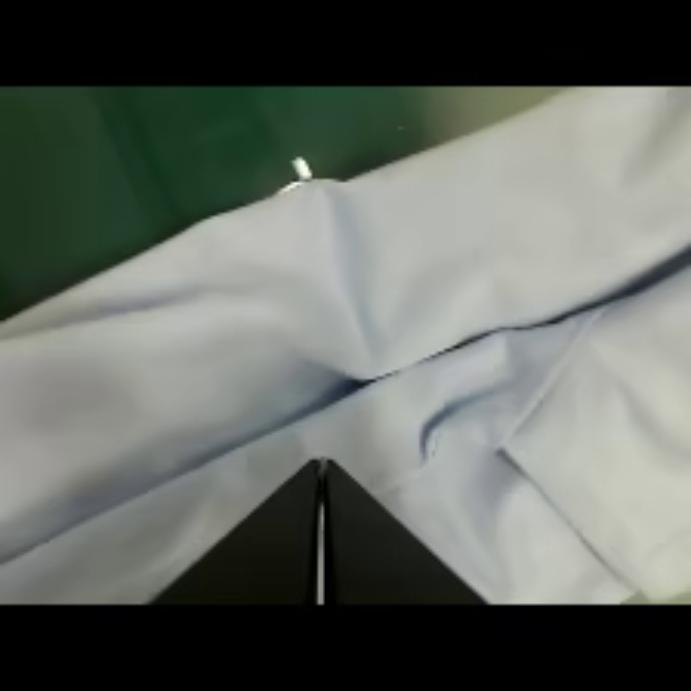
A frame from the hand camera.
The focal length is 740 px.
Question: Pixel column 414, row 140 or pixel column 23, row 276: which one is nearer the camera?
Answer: pixel column 23, row 276

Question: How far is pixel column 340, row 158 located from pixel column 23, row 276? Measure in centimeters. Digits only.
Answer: 10.1

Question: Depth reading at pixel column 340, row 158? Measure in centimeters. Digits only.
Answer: 22.5

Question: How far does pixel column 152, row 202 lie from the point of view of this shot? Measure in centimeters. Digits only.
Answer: 18.9

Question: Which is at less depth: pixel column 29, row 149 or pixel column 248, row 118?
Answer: pixel column 29, row 149

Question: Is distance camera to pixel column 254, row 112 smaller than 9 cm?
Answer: no

